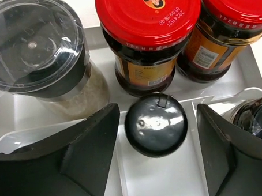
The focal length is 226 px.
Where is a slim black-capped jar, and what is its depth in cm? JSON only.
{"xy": [156, 126], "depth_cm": 14.0}
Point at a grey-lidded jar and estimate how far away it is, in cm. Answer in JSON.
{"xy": [33, 49], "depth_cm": 12.3}
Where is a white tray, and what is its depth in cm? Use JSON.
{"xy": [157, 190], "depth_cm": 22.6}
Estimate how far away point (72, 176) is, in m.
0.078
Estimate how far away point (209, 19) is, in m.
0.157
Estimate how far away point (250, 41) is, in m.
0.169
